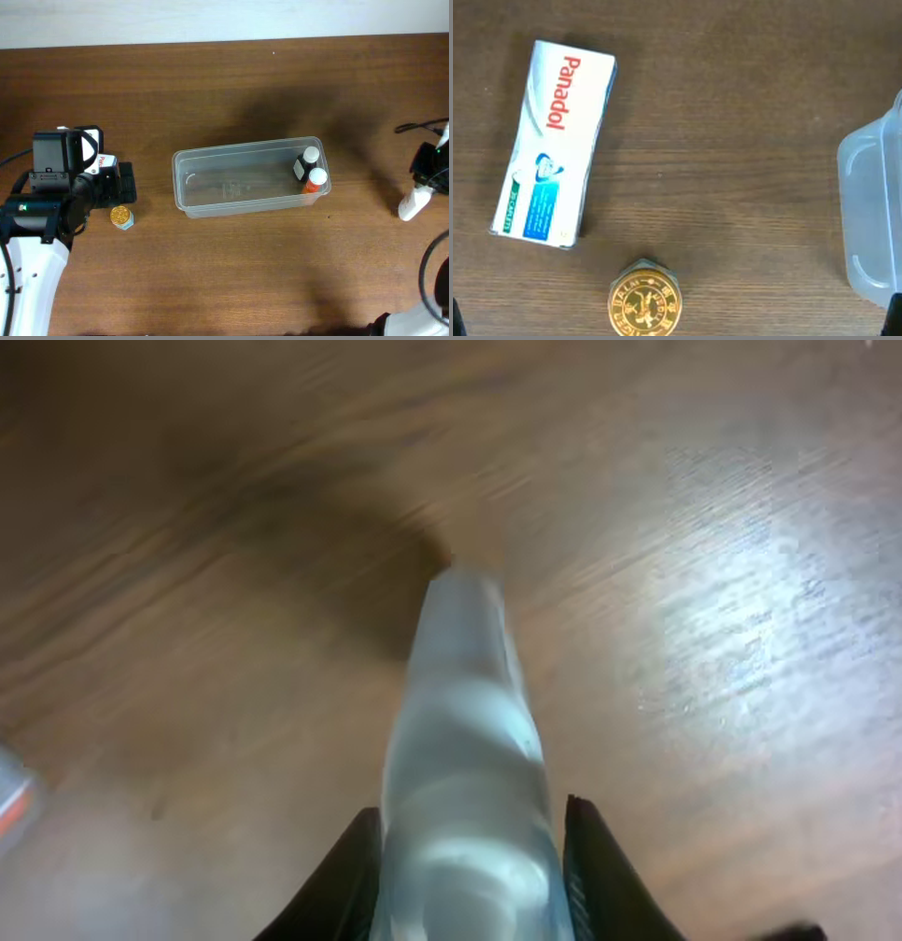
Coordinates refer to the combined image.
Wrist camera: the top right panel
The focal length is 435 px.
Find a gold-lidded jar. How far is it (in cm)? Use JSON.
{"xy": [645, 306], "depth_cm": 23.0}
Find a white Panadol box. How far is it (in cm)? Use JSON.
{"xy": [553, 143], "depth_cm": 25.8}
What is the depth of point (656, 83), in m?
0.30
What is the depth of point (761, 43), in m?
0.31
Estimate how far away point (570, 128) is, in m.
0.26
